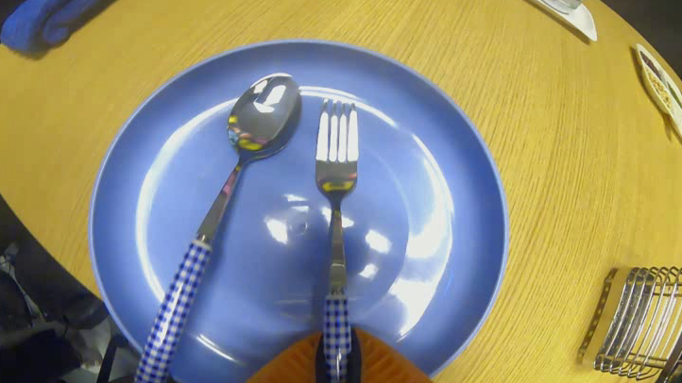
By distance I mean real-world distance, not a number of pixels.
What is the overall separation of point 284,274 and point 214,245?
3.9 centimetres

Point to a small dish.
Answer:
[664, 93]

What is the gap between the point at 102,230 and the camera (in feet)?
0.383

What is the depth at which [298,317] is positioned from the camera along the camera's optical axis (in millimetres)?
139

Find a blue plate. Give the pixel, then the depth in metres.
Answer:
[448, 174], 0.159 metres

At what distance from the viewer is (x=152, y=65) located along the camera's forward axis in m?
0.172

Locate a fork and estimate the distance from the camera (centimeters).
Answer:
[336,184], 15.4 centimeters

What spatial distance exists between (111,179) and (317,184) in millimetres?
107

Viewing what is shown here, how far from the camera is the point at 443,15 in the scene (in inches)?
8.35

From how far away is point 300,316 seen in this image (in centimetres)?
14.0

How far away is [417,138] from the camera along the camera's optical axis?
164 millimetres

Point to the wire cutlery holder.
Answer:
(650, 323)

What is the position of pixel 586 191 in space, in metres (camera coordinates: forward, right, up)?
(0.189, 0.193, 0.005)

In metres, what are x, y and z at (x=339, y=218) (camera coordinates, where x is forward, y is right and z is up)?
(0.150, -0.001, -0.015)

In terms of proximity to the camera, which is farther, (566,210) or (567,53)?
(567,53)

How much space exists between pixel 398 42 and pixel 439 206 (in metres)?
0.138

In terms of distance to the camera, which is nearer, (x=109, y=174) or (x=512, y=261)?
(x=109, y=174)

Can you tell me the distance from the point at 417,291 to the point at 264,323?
0.079 metres

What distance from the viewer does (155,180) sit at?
0.143 m

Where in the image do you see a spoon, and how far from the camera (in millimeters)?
(220, 211), 135 millimeters

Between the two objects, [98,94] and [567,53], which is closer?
[98,94]

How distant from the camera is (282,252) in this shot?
0.147 metres
